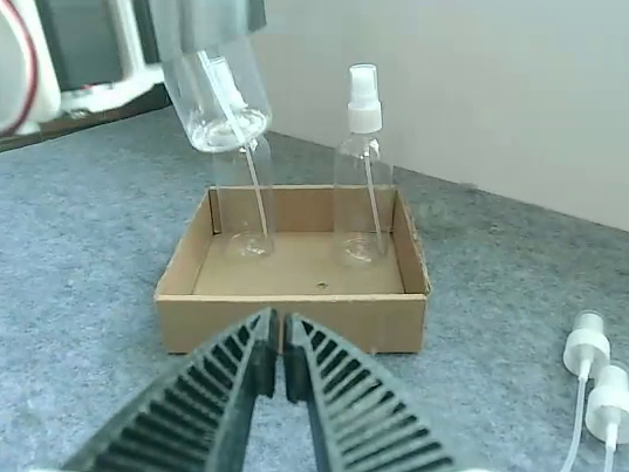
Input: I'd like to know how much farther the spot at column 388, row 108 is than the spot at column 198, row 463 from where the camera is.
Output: 46.0 centimetres
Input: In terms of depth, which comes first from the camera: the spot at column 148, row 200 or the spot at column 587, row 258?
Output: the spot at column 587, row 258
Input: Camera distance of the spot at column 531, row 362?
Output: 30.5 centimetres
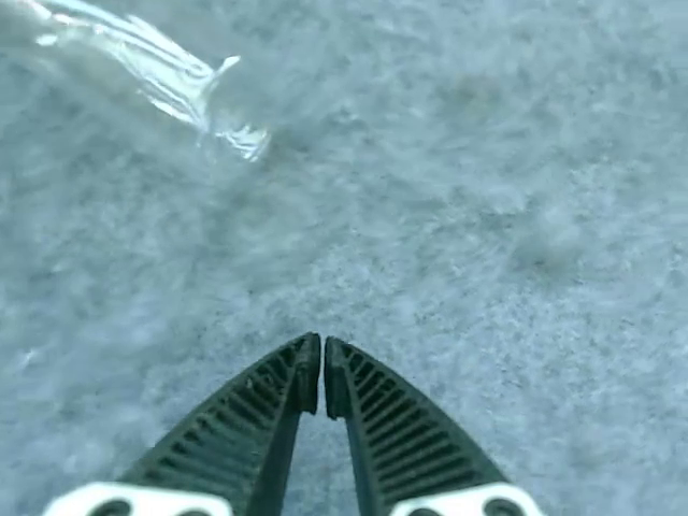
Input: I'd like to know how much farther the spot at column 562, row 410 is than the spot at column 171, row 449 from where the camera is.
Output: 5.2 centimetres
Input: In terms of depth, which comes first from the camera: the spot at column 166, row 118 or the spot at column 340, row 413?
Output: the spot at column 340, row 413
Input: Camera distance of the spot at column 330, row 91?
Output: 15.7 centimetres
